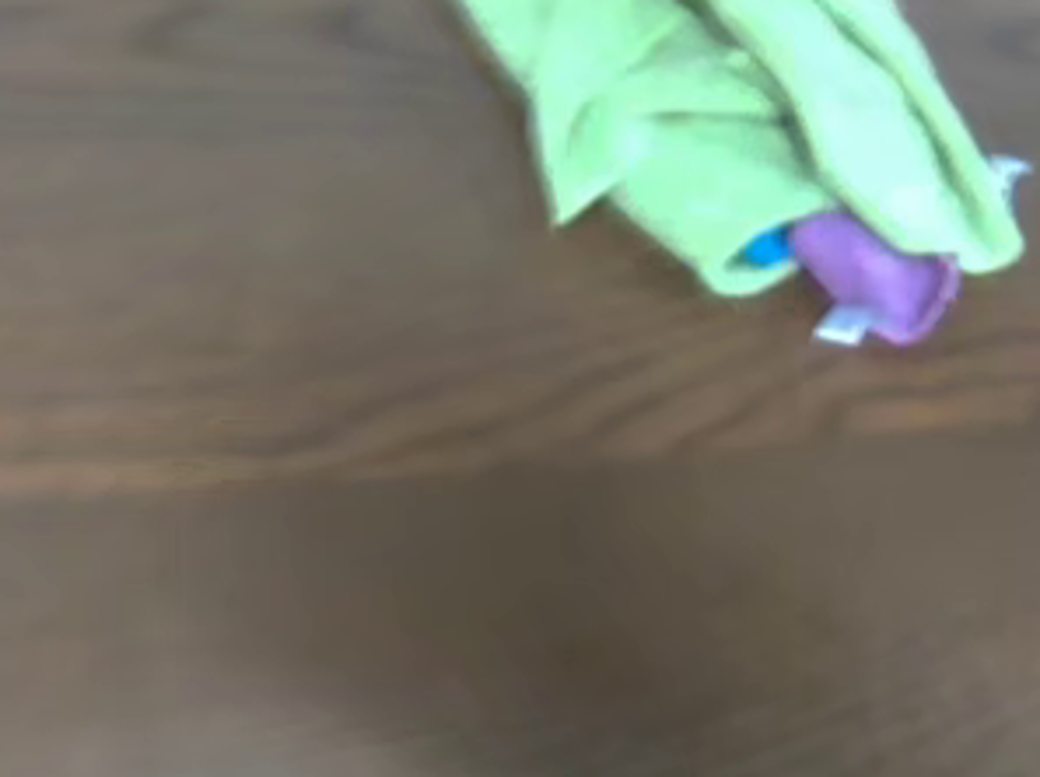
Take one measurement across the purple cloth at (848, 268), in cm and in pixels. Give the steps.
Actual size ≈ 7.1 cm
Edge pixels: (793, 245), (945, 310)
Apparent size = sqrt((945 - 793)^2 + (310 - 245)^2) = 165 px
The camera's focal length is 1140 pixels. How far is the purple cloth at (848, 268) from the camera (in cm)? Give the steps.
Distance = focal length * actual size / apparent size = 1140 * 7.1 / 165 = 49.1 cm
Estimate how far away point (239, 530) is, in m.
0.427
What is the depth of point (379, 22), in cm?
57.7
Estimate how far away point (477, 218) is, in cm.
52.2
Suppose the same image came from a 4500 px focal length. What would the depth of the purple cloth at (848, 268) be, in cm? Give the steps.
Distance = focal length * actual size / apparent size = 4500 * 7.1 / 165 = 193.6 cm
